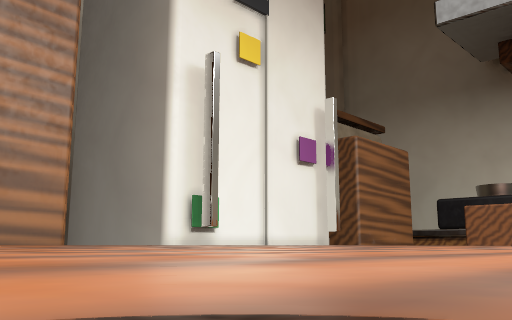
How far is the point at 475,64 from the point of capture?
3556 mm

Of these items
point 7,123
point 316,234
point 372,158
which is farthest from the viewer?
point 372,158

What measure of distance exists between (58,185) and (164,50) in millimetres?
538

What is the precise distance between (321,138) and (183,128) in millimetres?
683

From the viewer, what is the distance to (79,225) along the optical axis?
1626 mm

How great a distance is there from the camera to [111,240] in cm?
147.5

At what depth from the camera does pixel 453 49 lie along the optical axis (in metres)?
3.69

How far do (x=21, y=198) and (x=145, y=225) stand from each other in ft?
1.35

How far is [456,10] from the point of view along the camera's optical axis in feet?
9.28

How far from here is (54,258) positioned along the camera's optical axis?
0.302ft

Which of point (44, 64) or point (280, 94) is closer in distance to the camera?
point (44, 64)

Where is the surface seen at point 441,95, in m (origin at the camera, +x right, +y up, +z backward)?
(1.433, 0.498, -3.704)

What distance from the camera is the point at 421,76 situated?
3837 millimetres

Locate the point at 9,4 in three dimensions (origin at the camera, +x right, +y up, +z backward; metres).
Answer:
(-0.532, 0.336, -1.035)

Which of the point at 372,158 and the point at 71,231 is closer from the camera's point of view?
the point at 71,231

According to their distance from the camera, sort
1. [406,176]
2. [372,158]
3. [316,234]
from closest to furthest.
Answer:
[316,234], [372,158], [406,176]

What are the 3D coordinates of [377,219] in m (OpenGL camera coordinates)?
(0.512, -0.251, -2.019)

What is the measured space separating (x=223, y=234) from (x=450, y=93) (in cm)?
282.1

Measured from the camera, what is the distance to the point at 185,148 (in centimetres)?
137.0

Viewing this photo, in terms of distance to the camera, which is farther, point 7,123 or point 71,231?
point 71,231

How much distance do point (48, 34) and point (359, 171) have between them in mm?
1290

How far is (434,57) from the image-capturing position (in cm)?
378.2

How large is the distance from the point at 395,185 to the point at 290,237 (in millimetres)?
738
